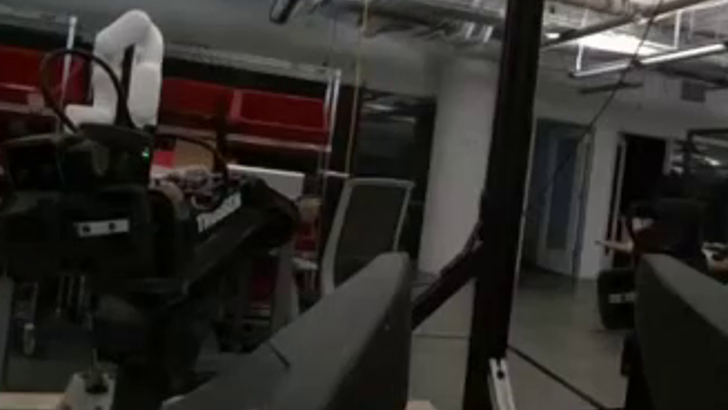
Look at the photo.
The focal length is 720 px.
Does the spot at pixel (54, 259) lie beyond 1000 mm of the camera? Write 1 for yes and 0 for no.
0
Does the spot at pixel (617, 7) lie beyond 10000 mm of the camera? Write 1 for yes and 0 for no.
0
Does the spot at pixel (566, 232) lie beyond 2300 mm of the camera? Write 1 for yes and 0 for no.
1
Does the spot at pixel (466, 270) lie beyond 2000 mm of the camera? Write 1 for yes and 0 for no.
0
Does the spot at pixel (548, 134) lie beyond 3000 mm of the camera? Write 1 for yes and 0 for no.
1
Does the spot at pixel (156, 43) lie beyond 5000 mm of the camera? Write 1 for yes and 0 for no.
0
